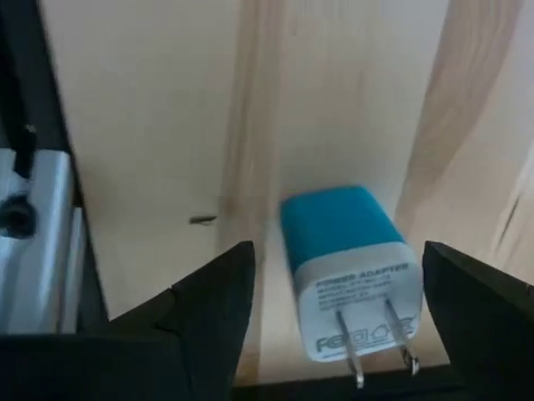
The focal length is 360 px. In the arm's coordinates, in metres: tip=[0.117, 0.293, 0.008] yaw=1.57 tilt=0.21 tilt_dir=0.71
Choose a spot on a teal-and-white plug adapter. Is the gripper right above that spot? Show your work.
Teal-and-white plug adapter: at (349, 271)
Spot straight below the gripper: (346, 261)
Offset right in the picture: about -0.004 m
Offset up in the picture: about 0.014 m, ignoring height (the point only appears below the landing spot because of the viewpoint)
Picture right, in the arm's axes = (cos(yaw), sin(yaw)) = (cos(1.57), sin(1.57)) = (0.001, 1.000)
Picture up, in the arm's axes = (-sin(yaw), cos(yaw)) = (-1.000, 0.001)
Move = offset right * picture right + offset up * picture up = -0.004 * (0.001, 1.000) + 0.014 * (-1.000, 0.001) = (-0.014, -0.004) m
Target = tip + move = (0.117, 0.293) + (-0.014, -0.004) = (0.103, 0.289) m
Length of the move = sqrt((-0.014)^2 + (-0.004)^2) = 0.015 m
Lined up (within 0.02 m)? 0.015 < 0.02, so yes
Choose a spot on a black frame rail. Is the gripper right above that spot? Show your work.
Black frame rail: at (39, 78)
Spot straight below the gripper: (346, 261)
Offset right in the picture: about -0.073 m
Offset up in the picture: about 0.053 m
Picture right, in the arm's axes = (cos(yaw), sin(yaw)) = (cos(1.57), sin(1.57)) = (0.001, 1.000)
Picture up, in the arm's axes = (-sin(yaw), cos(yaw)) = (-1.000, 0.001)
Move = offset right * picture right + offset up * picture up = -0.073 * (0.001, 1.000) + 0.053 * (-1.000, 0.001) = (-0.053, -0.073) m
Target = tip + move = (0.117, 0.293) + (-0.053, -0.073) = (0.064, 0.220) m
Length of the move = sqrt((-0.053)^2 + (-0.073)^2) = 0.090 m
Lined up (within 0.02 m)? 0.090 >= 0.02, so no
